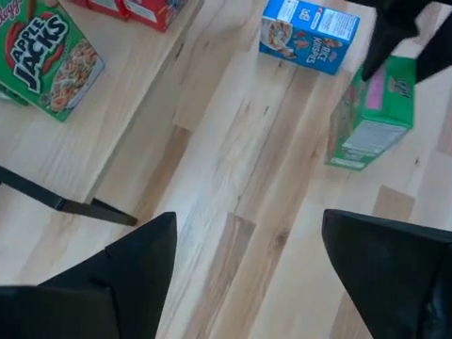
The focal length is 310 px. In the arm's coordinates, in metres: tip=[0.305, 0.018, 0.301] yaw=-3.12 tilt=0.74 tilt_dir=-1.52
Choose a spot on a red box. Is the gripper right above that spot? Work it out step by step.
Red box: at (155, 15)
Going straight down, the gripper lands at: (236, 278)
Offset right in the image ≈ -0.075 m
Offset up in the image ≈ 0.224 m
Image right, in the arm's axes = (cos(yaw), sin(yaw)) = (cos(-3.12), sin(-3.12)) = (-1.000, -0.022)
Image up, in the arm's axes = (-sin(yaw), cos(yaw)) = (0.022, -1.000)
Move = offset right * image right + offset up * image up = -0.075 * (-1.000, -0.022) + 0.224 * (0.022, -1.000) = (0.080, -0.222) m
Goal = tip + move = (0.305, 0.018) + (0.080, -0.222) = (0.385, -0.204) m
Distance to move = sqrt(0.080^2 + (-0.222)^2) = 0.236 m
Lined up (within 0.02 m)? 0.236 >= 0.02, so no
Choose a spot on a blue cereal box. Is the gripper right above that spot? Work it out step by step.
Blue cereal box: at (308, 32)
Going straight down, the gripper lands at: (236, 278)
Offset right in the image ≈ 0.096 m
Offset up in the image ≈ 0.294 m
Image right, in the arm's axes = (cos(yaw), sin(yaw)) = (cos(-3.12), sin(-3.12)) = (-1.000, -0.022)
Image up, in the arm's axes = (-sin(yaw), cos(yaw)) = (0.022, -1.000)
Move = offset right * image right + offset up * image up = 0.096 * (-1.000, -0.022) + 0.294 * (0.022, -1.000) = (-0.090, -0.296) m
Goal = tip + move = (0.305, 0.018) + (-0.090, -0.296) = (0.215, -0.278) m
Distance to move = sqrt((-0.090)^2 + (-0.296)^2) = 0.309 m
Lined up (within 0.02 m)? 0.309 >= 0.02, so no
